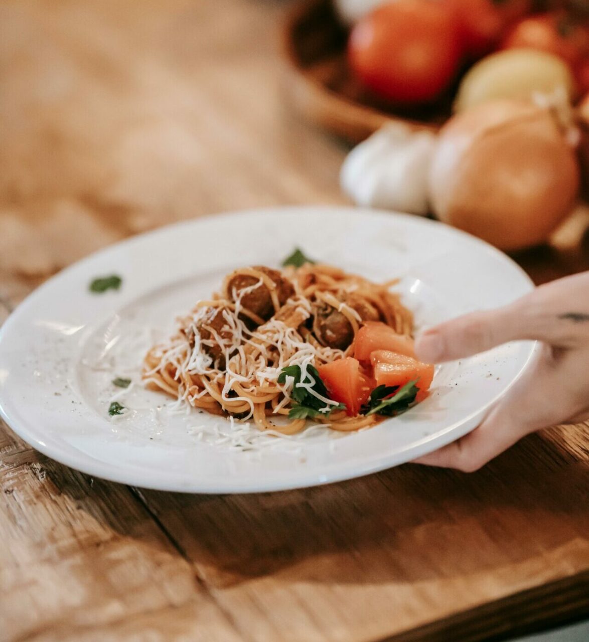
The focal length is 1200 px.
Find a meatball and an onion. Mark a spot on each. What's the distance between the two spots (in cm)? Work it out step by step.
Meatball: pixel (261, 292), depth ≈ 63.7 cm
Onion: pixel (503, 172), depth ≈ 71.4 cm
Offset in the image plane ≈ 16.0 cm
Depth offset = 71.4 - 63.7 = 7.7 cm
Distance = √(offset in the image plane² + depth offset²) = √(16.0² + 7.7²) = 17.8 cm
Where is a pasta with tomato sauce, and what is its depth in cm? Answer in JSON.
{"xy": [294, 352], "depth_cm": 61.5}
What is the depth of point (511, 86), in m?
0.850
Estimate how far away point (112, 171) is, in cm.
94.8
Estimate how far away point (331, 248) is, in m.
0.725
